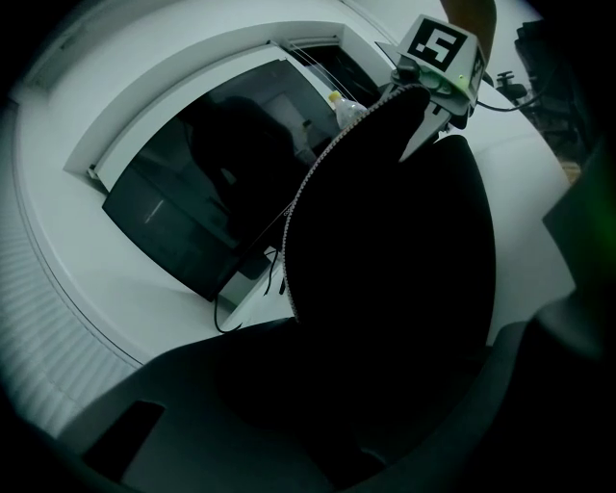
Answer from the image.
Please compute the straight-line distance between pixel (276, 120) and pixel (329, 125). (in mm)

about 157 millimeters

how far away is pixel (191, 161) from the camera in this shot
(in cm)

about 23.6 centimeters

